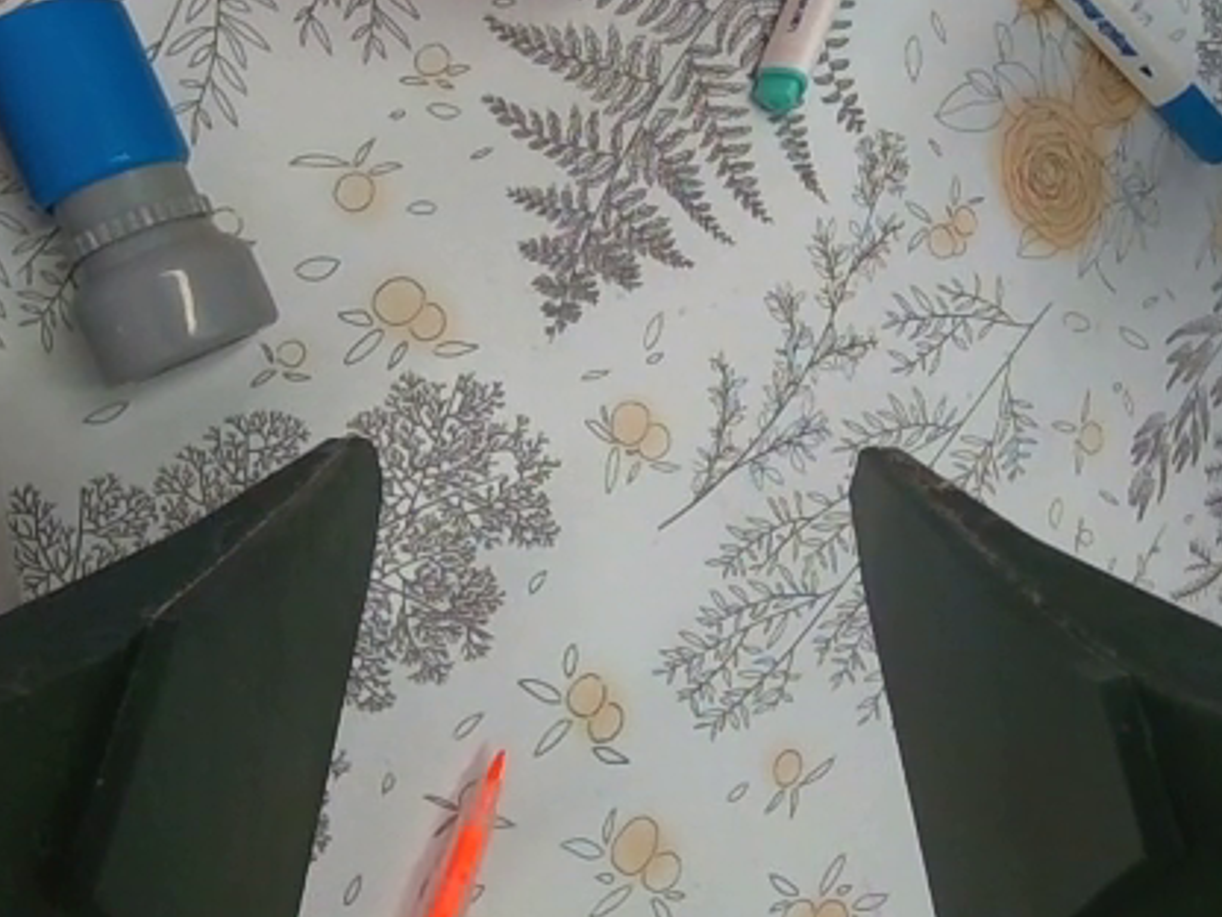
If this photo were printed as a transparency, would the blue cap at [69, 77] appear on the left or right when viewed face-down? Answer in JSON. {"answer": "right"}
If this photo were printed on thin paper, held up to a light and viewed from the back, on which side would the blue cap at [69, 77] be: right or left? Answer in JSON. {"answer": "right"}
